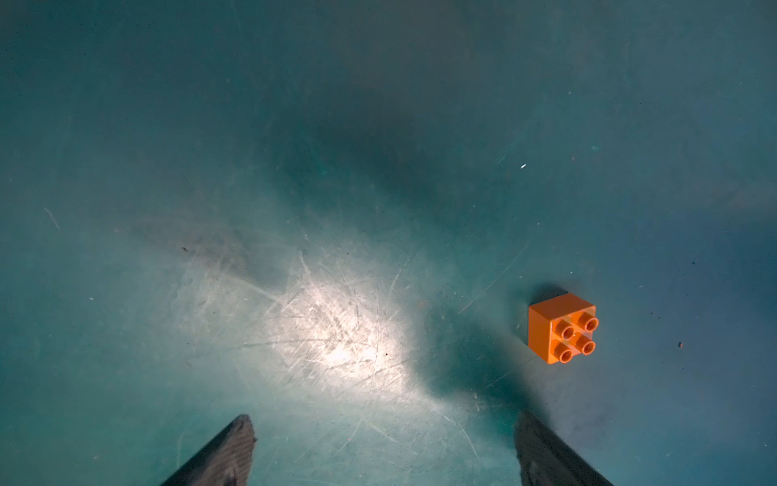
[INFO] the orange brick at (561,329) L/R: right
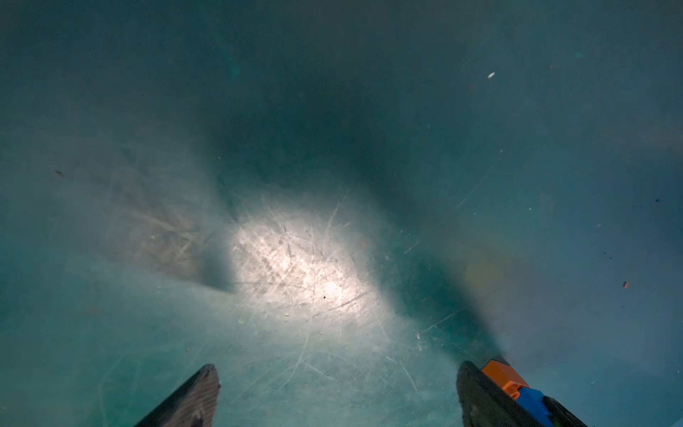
[INFO] the orange brick at (504,378) L/R: right
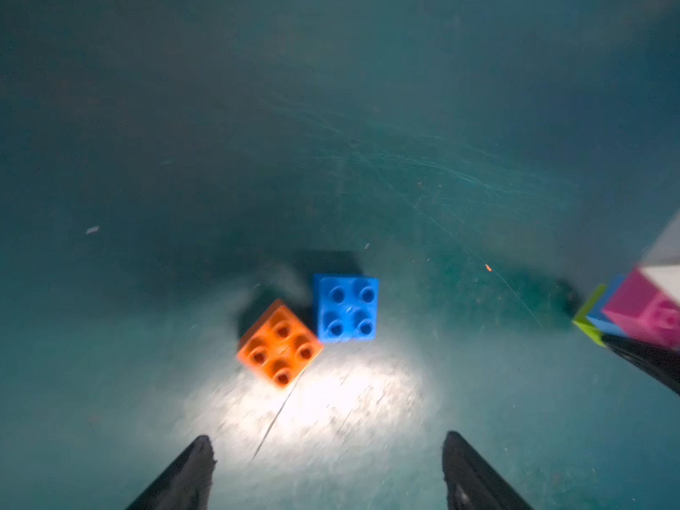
[INFO] the orange brick at (279,343) L/R: left
